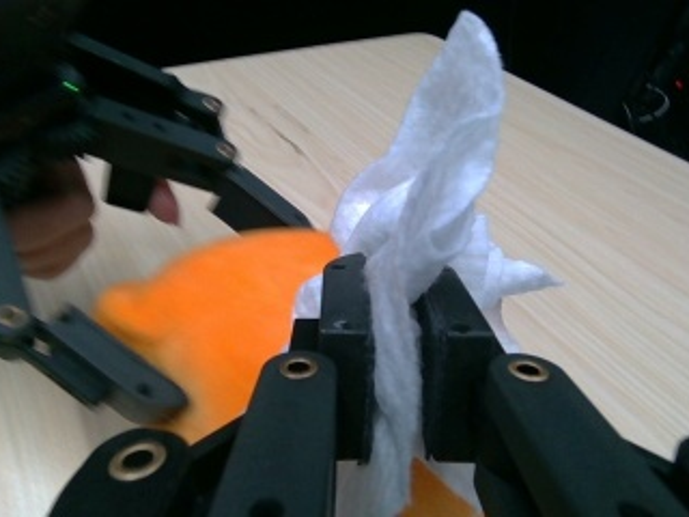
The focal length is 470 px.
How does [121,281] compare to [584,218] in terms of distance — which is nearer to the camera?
[121,281]

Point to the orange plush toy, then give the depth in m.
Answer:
(205, 300), 0.118 m

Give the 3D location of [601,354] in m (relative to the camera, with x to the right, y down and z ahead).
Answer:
(0.147, 0.055, 0.269)

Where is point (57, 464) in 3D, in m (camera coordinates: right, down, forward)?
(-0.119, 0.085, 0.190)

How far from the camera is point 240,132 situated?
40.0 centimetres

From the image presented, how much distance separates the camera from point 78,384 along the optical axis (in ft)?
0.390

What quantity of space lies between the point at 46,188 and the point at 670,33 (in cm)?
199.0

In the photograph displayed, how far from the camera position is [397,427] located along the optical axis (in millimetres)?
77

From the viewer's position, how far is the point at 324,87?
48.7 cm

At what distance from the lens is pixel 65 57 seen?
151 millimetres

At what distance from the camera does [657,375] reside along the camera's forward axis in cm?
26.2

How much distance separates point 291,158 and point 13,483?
0.275 meters

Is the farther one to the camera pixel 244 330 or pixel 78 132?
pixel 78 132

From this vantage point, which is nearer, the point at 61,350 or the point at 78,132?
the point at 61,350

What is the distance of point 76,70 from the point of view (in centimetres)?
15.4

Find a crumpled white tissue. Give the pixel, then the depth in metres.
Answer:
[431, 184], 0.081 metres

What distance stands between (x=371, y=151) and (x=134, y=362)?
0.314m

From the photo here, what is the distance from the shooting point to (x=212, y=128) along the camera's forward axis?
7.10 inches

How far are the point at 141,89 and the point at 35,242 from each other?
0.066 meters
